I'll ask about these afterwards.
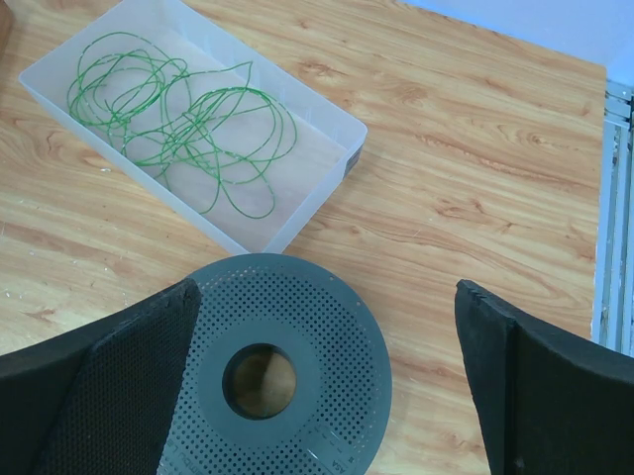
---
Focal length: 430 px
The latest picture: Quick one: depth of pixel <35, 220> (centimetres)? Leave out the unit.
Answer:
42.2
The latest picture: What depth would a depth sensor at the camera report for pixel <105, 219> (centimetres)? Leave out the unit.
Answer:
42.6
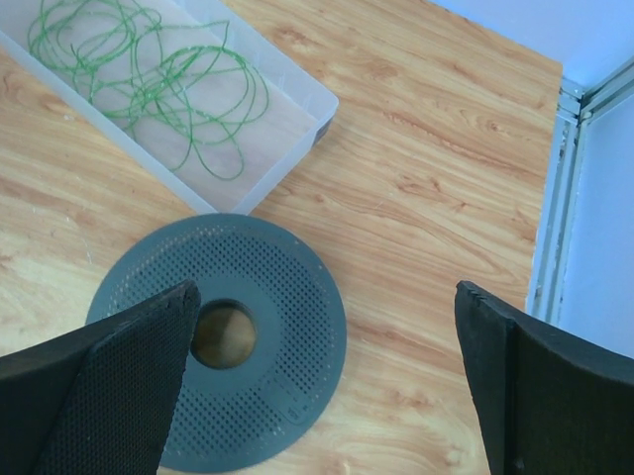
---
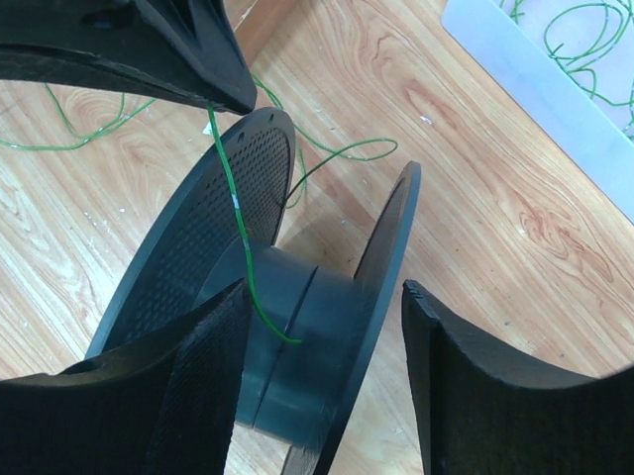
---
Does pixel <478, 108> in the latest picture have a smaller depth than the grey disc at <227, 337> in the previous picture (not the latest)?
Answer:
yes
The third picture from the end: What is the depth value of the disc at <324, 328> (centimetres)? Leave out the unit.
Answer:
33.5
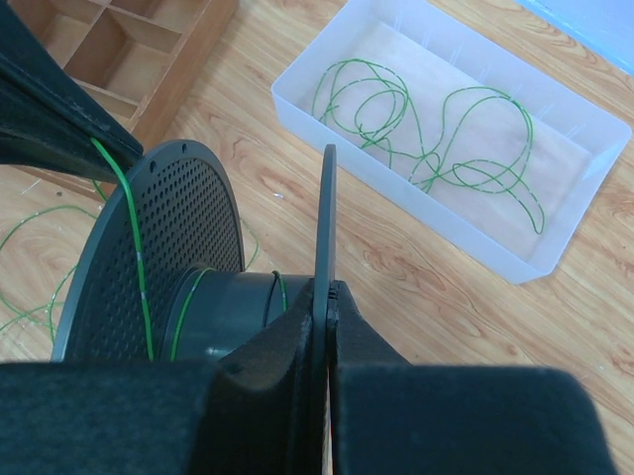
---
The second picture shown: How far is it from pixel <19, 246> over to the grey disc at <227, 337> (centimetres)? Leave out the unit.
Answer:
20.0
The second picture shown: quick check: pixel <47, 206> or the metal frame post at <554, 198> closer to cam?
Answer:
pixel <47, 206>
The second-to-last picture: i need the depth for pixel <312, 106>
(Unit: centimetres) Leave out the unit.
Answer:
31.7
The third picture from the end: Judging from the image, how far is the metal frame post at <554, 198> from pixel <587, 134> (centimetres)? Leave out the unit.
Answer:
13.6
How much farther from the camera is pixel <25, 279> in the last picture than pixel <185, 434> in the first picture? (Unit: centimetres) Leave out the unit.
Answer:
9.9
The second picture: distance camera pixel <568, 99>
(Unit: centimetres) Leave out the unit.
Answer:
59.2
